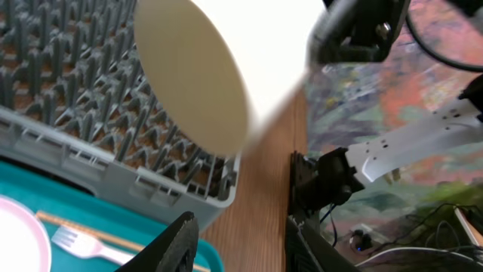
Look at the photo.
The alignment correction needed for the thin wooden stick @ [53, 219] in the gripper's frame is 234 millimetres left and 152 millimetres down.
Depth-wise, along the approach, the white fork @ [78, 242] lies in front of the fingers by 140 millimetres.
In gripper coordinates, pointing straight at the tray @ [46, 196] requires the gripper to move down.
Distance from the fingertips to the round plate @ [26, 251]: 307 millimetres.
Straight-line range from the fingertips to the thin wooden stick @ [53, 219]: 319 millimetres.
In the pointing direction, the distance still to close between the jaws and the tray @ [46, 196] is 176 millimetres.
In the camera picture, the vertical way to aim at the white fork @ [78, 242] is down.
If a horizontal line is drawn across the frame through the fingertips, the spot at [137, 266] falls below it.
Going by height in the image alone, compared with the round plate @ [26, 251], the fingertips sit higher.
